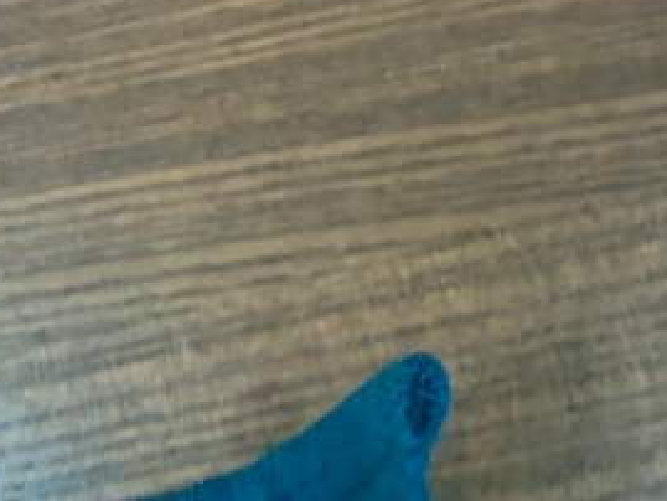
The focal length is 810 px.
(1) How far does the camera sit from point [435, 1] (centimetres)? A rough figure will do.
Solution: 12
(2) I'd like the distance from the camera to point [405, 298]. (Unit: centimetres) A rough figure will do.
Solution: 11
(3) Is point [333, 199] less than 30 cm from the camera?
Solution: Yes.
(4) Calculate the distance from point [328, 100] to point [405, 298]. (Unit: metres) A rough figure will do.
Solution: 0.03
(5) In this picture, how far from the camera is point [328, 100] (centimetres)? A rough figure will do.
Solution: 12
